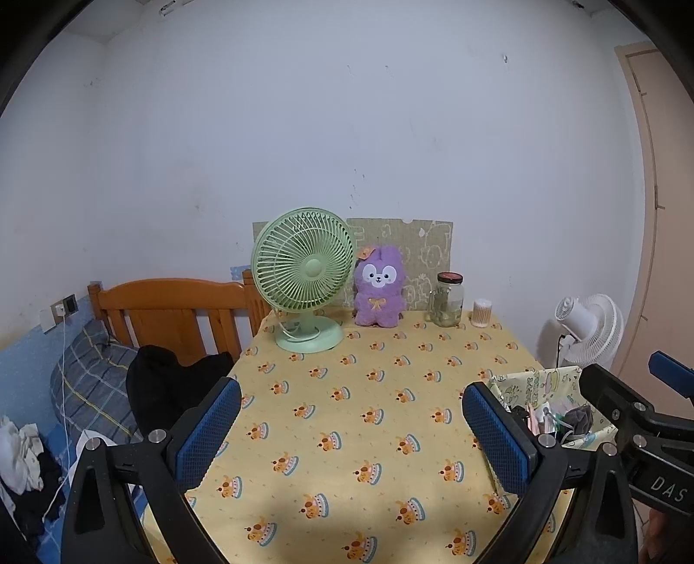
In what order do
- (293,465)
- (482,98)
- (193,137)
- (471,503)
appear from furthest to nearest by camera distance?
1. (193,137)
2. (482,98)
3. (293,465)
4. (471,503)

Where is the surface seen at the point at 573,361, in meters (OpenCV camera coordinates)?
(0.746, 0.194, 0.644)

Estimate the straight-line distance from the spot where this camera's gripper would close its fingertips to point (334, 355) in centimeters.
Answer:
47.1

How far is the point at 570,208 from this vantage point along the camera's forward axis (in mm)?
657

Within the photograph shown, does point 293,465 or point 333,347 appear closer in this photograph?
point 293,465

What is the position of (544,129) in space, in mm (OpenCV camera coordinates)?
(649, -581, 566)

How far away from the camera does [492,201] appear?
2.238 ft

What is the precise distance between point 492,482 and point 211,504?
37.1cm

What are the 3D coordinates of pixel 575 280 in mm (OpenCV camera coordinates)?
(862, -90, 747)

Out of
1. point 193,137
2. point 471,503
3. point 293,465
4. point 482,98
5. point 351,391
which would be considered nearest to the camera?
point 471,503

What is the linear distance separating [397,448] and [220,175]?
2.708 feet

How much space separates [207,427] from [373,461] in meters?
0.32

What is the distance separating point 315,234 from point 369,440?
14.51 inches

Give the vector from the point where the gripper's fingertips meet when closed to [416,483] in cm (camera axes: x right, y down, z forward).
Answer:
(8.7, 20.0, 15.4)

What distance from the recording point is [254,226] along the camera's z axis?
733mm

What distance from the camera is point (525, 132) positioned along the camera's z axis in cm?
58.4

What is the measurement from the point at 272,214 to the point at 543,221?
0.87 metres

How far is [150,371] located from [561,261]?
4.726 feet

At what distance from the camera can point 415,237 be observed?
73.8cm

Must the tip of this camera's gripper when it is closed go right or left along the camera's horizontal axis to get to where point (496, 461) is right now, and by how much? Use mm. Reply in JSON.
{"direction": "right", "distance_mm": 53}

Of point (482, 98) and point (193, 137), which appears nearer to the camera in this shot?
point (482, 98)

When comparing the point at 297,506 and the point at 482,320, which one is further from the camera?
the point at 482,320

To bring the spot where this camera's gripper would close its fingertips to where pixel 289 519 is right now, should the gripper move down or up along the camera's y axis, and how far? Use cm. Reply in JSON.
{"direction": "down", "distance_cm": 22.2}

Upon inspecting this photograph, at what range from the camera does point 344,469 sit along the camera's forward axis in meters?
0.31

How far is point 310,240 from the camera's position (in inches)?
19.08

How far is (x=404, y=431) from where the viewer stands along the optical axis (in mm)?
377

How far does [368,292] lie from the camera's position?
70.0 centimetres
